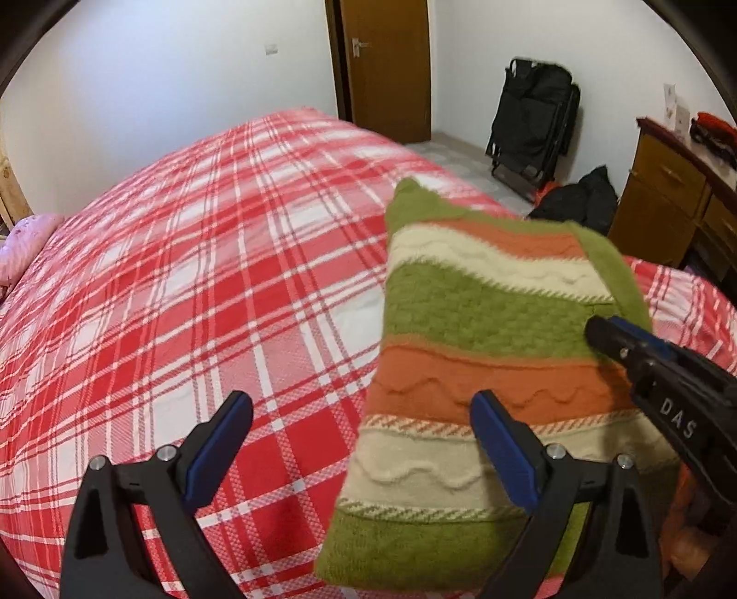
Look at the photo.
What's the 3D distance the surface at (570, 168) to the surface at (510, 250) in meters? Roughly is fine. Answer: Approximately 1.55m.
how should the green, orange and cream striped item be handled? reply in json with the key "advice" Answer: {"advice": "grip it gently by a thick folded edge and avoid snagging or stretching the knit"}
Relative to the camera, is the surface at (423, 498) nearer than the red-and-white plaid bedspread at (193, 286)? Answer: Yep.
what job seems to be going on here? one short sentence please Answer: a knitted garment is being folded or handled on a bed.
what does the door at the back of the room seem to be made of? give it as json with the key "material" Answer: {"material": "wood"}
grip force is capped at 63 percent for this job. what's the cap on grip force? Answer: 63 percent
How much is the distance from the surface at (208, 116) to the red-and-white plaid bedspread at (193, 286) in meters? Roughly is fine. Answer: approx 1.89m
